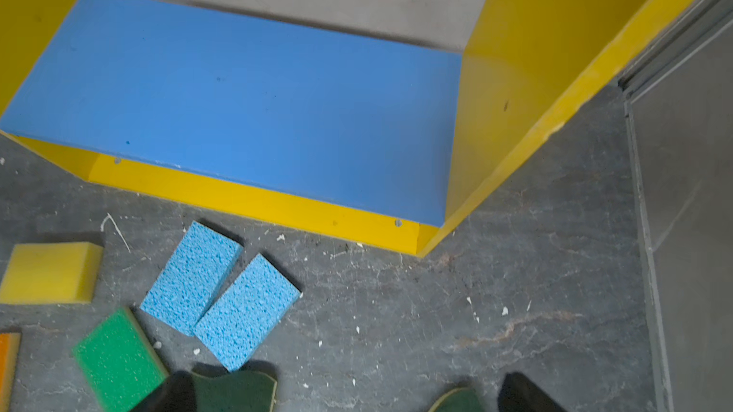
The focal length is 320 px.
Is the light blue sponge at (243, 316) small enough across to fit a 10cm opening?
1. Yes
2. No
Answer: 1
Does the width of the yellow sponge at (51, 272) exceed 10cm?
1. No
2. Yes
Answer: 1
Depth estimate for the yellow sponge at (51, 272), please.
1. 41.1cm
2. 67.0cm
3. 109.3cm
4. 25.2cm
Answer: 1
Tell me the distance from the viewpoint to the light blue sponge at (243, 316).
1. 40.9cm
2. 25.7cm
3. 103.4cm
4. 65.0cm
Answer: 1
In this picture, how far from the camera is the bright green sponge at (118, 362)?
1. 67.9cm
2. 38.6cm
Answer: 2
